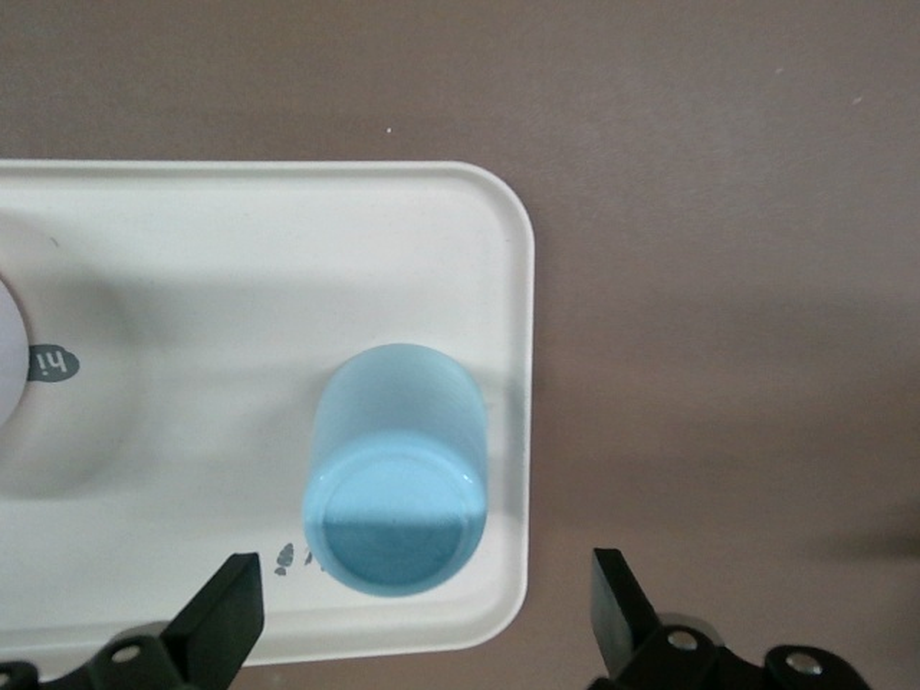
Prompt: How far left or right of the fingertips is the blue cup near (396, 490)? Roughly is fine. Reply in plain English.
Response: 1 centimeter to the left, approximately.

Prompt: Which direction along the image's vertical axis must the gripper shift to point at the blue cup near (396, 490)? Reply in plain English.
Response: The answer is up.

Prompt: Tell me how far into the scene the blue cup near (396, 490) sits, measured from the camera. Roughly is fine. Reply in plain English.
Response: Approximately 16 centimeters.

